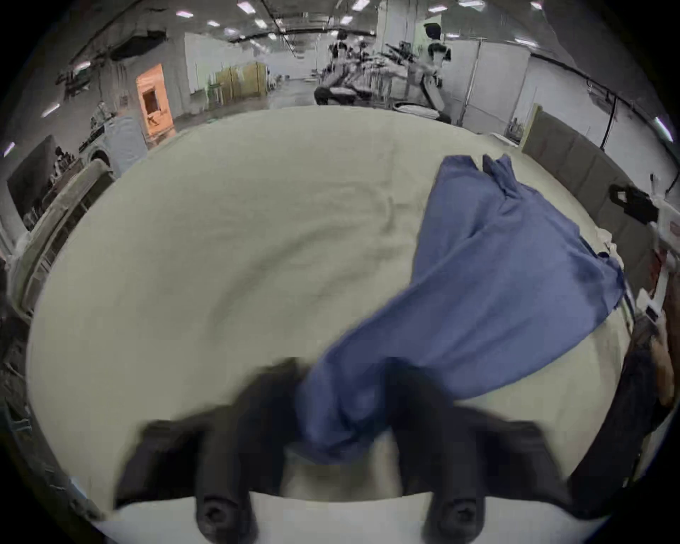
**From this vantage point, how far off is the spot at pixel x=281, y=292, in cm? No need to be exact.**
14 centimetres

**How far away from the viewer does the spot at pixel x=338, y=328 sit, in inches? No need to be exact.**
5 inches

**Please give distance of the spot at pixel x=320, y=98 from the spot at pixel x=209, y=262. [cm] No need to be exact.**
370 centimetres

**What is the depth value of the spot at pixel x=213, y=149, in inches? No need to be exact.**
13 inches

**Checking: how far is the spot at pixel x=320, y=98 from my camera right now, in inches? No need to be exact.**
98 inches

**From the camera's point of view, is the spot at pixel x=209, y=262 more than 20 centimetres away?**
No

